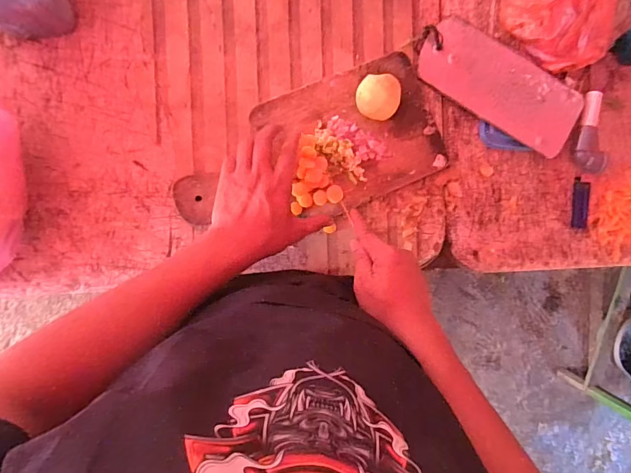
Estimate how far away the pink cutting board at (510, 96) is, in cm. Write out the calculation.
Endpoints: (422, 40), (572, 130)
Real size ≈ 24.3 cm
Size in pixels = √((572 - 422)² + (130 - 40)²) = 175 px
Focal length ≈ 430 px
Depth = focal length · real size / size in pixels = 430 · 24.3 / 175 = 59.7 cm
